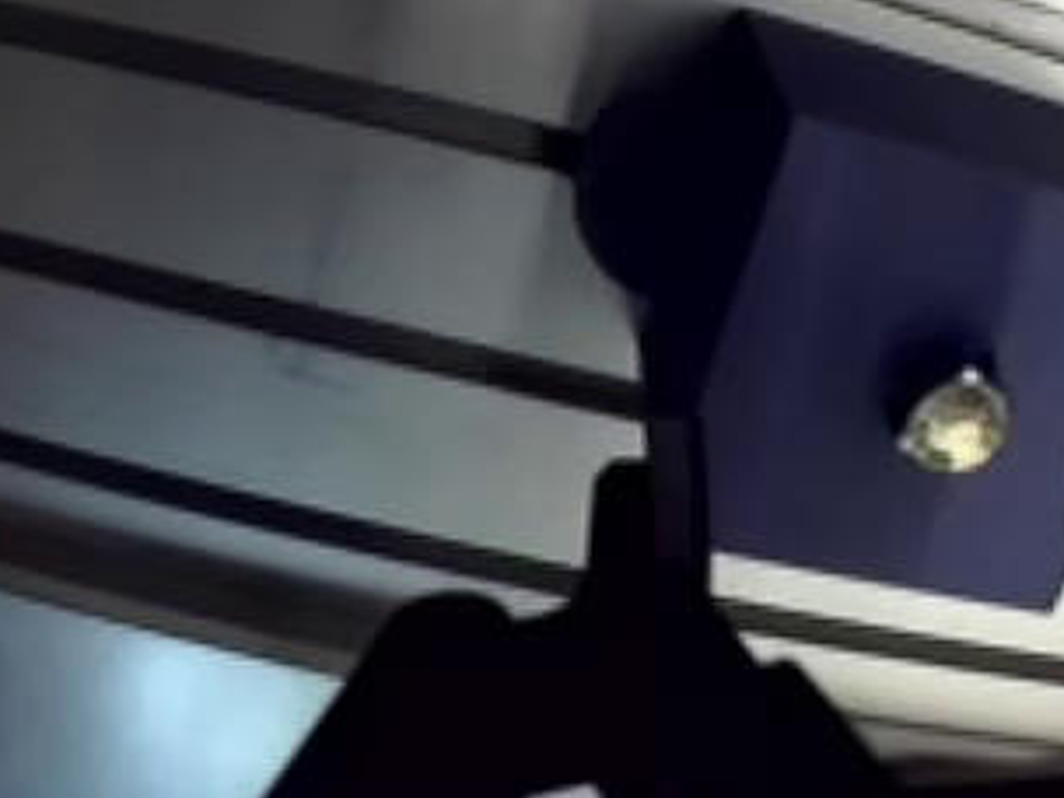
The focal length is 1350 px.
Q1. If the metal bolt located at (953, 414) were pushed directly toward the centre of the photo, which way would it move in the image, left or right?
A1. left

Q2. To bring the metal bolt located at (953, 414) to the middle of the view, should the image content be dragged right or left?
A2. left

